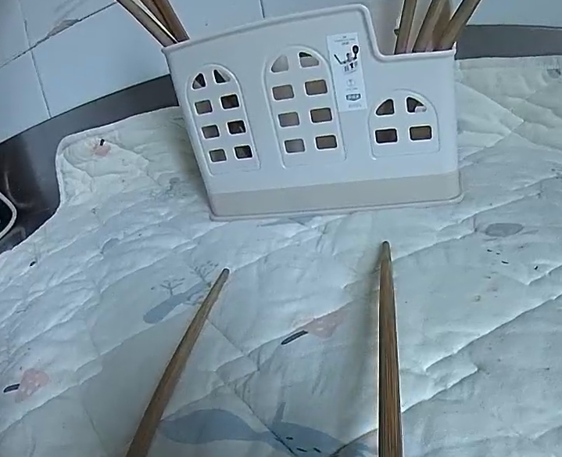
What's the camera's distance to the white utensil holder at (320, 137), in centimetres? 32.1 centimetres
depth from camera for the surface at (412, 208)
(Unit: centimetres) 31.6 centimetres
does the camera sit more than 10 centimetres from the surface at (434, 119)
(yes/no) yes
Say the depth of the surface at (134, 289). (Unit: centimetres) 31.6 centimetres
